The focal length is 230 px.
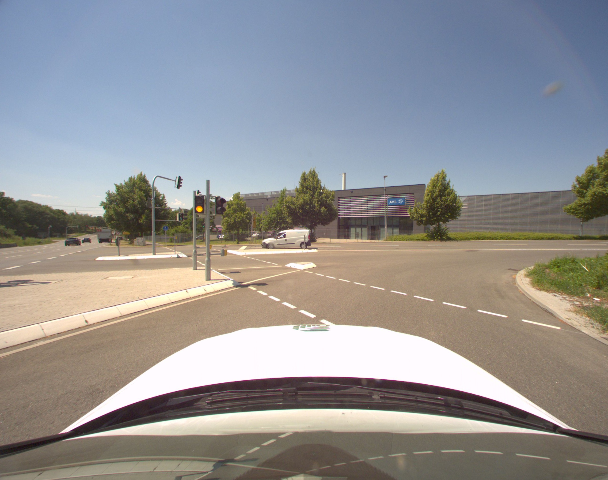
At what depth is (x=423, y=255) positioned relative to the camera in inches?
623

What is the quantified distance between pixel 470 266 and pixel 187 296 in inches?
494

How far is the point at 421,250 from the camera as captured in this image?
760 inches

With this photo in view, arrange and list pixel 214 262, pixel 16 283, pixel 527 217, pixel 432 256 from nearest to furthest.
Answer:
pixel 16 283 → pixel 214 262 → pixel 432 256 → pixel 527 217

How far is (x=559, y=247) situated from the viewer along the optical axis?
19337mm

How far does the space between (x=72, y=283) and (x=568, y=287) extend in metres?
14.4

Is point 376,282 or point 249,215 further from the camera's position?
point 249,215

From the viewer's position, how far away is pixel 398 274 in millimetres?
9475

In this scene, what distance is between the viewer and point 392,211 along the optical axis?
49.2m

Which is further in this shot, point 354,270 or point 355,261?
point 355,261

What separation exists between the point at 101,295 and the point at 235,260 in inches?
330

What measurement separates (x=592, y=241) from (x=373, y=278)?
100 feet

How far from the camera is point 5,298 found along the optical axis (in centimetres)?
516

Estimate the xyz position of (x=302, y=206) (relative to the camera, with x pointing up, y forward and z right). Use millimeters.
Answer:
(4014, 29000, -740)

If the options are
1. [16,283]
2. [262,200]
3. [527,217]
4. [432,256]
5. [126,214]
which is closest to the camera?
[16,283]

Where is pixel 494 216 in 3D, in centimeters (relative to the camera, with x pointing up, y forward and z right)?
(397, 4135, 3384)

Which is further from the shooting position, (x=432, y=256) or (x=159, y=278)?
(x=432, y=256)

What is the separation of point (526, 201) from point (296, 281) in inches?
1960

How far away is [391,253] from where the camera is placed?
17415 millimetres

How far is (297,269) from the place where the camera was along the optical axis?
1054 cm

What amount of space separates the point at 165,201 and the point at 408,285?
138 feet

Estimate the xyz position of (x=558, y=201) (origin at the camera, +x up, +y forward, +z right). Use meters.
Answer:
(5.94, 37.24, 41.04)

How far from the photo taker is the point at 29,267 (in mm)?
11759
